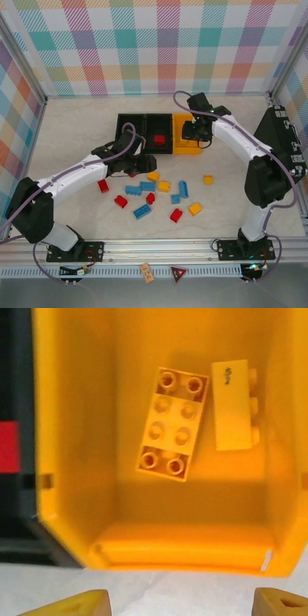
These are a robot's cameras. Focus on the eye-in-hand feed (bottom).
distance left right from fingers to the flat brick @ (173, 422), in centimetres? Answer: left: 0.3 centimeters
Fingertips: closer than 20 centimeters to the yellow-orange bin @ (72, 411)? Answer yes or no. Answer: yes
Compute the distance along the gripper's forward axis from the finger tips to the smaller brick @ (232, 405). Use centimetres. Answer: 10.6 centimeters
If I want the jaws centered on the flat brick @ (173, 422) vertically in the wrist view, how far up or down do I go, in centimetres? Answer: up: 2.2 centimeters
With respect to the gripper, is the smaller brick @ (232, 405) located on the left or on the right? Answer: right
